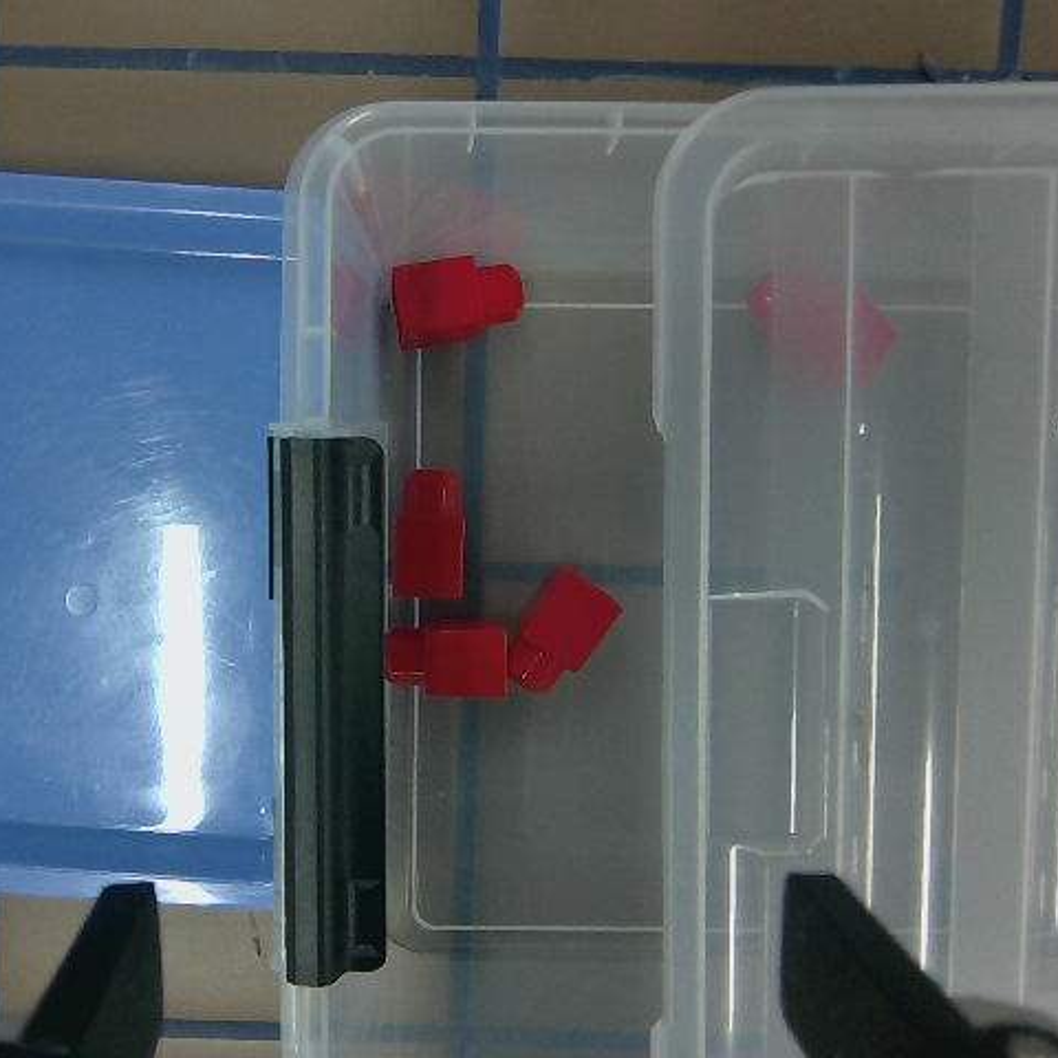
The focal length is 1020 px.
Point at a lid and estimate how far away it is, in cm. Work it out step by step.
Pixel: (34, 358)
Opposite edges: (23, 889), (36, 177)
Size in the image = sqrt((36 - 23)^2 + (889 - 177)^2) = 712 px
Physical size ≈ 32.2 cm
Depth = focal length * physical size / size in the image = 1020 * 32.2 / 712 = 46.1 cm
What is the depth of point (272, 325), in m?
0.477
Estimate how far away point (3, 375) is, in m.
0.481
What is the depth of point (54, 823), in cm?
49.5
